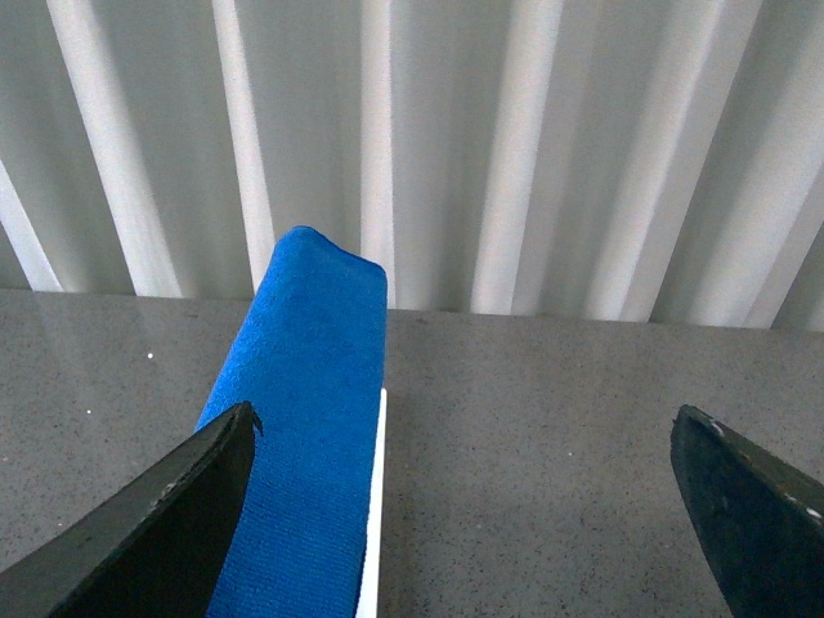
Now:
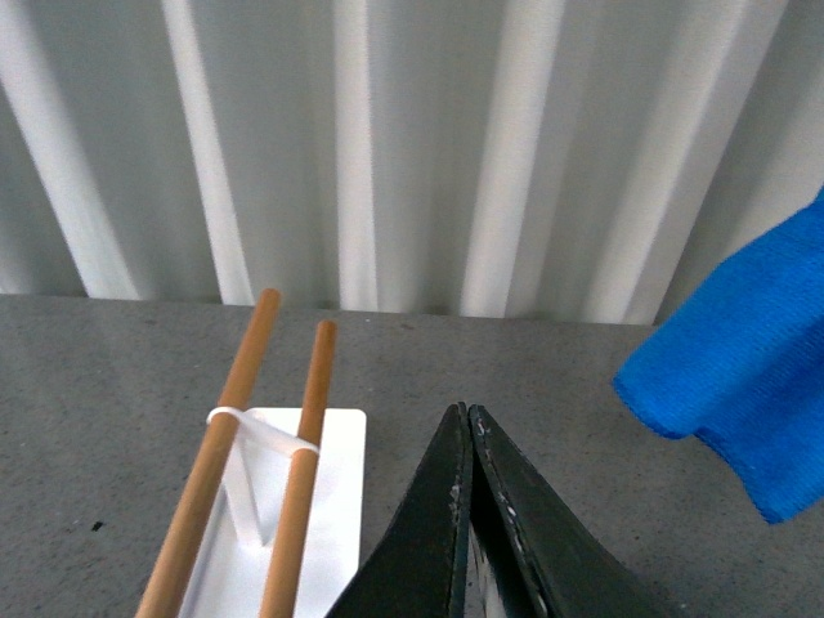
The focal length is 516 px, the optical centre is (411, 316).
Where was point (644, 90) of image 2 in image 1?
[631, 109]
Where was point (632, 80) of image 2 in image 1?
[620, 100]
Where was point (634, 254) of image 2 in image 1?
[627, 255]
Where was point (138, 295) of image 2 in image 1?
[181, 293]
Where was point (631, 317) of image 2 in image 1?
[627, 314]
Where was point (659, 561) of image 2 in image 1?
[647, 512]
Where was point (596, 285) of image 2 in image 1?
[595, 285]
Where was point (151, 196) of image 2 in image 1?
[196, 203]
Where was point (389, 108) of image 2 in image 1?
[408, 125]
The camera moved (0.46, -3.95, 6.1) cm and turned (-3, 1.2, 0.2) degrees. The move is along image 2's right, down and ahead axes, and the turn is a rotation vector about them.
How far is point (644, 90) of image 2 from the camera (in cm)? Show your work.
In image 1: (631, 109)
Lens distortion: small
With the camera's turn undone = (631, 109) rotated by (3, -1.2, -0.2) degrees = (622, 78)
Parallax in x = 622 − 644 = -22 px
Pixels from centre = 622 − 411 = 211 px
Depth = (focal length × move right − pixels from centre × move ahead) / parallax = (516 × 0.46 − 211 × 6.1) / (-22) = (237.36 − 1287.1) / (-22) = -1049.74 / (-22) = 47.7 cm
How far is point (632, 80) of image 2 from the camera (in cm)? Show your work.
In image 1: (620, 100)
Lens distortion: small
With the camera's turn undone = (620, 100) rotated by (3, -1.2, -0.2) degrees = (611, 69)
Parallax in x = 611 − 632 = -21 px
Pixels from centre = 611 − 411 = 200 px
Depth = (focal length × move right − pixels from centre × move ahead) / parallax = (516 × 0.46 − 200 × 6.1) / (-21) = (237.36 − 1220) / (-21) = -982.64 / (-21) = 46.8 cm
